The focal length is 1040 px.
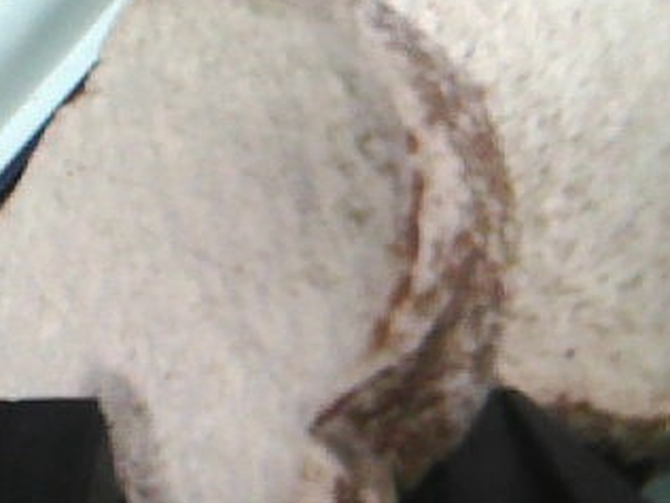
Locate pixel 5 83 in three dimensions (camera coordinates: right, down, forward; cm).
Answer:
(-7.0, -3.5, 21.4)

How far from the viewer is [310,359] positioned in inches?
3.69

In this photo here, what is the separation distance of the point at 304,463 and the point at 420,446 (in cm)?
1.2

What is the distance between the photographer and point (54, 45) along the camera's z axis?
0.717ft

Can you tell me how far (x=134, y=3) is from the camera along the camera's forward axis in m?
0.127

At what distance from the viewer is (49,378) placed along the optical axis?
0.385 feet

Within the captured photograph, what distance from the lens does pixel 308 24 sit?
106 millimetres

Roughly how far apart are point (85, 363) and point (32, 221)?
2.5 centimetres

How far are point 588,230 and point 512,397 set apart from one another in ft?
0.173

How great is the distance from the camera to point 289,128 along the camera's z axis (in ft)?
0.338

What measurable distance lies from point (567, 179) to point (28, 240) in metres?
0.076

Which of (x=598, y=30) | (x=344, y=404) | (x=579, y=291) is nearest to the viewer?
(x=344, y=404)

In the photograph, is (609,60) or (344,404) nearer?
(344,404)

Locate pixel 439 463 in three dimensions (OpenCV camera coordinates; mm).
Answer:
(9, 19, 97)

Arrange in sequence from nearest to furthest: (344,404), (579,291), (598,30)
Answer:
(344,404) < (579,291) < (598,30)

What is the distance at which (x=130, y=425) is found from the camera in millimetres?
105

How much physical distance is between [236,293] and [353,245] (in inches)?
0.53

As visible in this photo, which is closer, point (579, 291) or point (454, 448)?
point (454, 448)

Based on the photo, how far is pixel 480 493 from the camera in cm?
9.1

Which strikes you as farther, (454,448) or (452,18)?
(452,18)

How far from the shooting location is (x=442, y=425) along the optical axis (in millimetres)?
98

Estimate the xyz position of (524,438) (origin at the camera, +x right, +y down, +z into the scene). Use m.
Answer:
(0.017, 0.016, 0.096)

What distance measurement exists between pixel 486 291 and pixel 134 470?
3.8 centimetres
